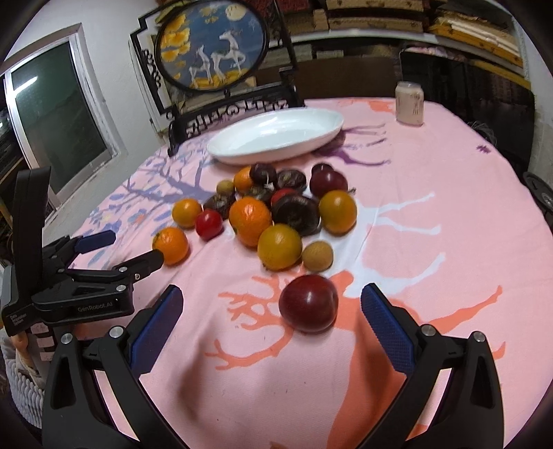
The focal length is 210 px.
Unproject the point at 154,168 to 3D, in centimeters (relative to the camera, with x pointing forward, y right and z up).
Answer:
(49.0, -31.8, 15.2)

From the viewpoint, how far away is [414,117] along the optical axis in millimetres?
327

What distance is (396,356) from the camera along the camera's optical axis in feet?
0.213

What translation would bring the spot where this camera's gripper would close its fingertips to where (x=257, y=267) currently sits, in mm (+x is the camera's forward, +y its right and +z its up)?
(56, -15, 0)

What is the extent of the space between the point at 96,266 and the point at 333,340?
34.0 centimetres

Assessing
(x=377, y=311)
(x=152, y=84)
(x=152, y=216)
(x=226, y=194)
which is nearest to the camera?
(x=377, y=311)

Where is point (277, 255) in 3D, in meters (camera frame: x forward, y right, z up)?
(0.163, 0.003, -0.023)

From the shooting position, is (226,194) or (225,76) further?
(225,76)

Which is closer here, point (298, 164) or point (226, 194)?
point (226, 194)

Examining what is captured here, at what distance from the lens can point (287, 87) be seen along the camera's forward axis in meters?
0.489

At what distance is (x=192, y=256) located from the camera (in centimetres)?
21.5

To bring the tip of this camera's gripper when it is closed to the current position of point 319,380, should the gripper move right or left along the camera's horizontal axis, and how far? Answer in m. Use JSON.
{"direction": "right", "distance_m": 0.028}

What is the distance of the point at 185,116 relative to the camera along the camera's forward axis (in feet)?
1.689

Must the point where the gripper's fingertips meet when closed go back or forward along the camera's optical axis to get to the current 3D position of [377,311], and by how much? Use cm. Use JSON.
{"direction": "back", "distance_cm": 4.0}

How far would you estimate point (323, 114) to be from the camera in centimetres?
38.9

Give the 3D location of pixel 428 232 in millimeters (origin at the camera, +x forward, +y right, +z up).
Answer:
(160, 144, -7)

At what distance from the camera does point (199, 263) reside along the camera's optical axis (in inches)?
8.03

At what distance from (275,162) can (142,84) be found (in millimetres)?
1467

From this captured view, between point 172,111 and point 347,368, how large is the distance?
0.663m

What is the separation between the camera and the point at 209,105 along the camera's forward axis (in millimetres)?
505

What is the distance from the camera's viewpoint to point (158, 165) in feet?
1.635

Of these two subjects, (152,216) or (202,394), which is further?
(152,216)

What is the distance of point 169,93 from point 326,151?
1582 millimetres

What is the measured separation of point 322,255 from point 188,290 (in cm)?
12.4

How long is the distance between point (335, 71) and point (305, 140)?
3.353 ft

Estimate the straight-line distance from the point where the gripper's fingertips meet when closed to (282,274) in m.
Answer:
0.045

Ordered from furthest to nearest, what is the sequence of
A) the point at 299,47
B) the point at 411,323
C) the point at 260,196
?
the point at 299,47 > the point at 260,196 > the point at 411,323
